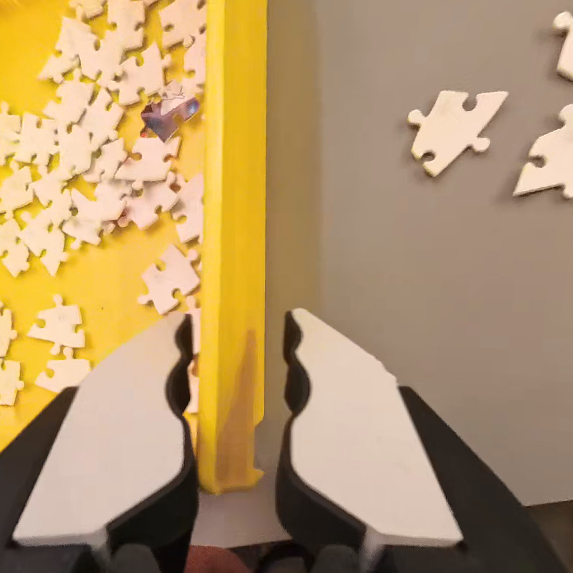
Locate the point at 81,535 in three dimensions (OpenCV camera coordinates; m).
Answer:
(-0.033, 0.039, 0.053)

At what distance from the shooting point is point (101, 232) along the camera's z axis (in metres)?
0.217

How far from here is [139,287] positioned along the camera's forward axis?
8.05 inches

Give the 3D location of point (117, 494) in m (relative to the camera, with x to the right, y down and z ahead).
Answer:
(-0.030, 0.036, 0.059)

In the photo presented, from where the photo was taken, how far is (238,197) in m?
0.133

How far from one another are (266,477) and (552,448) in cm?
11.6

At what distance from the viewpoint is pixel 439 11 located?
207 mm

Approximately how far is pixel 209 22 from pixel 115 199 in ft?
0.398

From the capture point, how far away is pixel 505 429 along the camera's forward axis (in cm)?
16.2

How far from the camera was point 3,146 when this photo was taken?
240mm

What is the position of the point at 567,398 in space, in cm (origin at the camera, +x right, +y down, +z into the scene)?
(10.7, 4.5, 16.1)

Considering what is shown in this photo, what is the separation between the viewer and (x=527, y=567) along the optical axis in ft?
0.186

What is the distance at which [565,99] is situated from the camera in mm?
188

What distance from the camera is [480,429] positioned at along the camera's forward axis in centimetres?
16.4
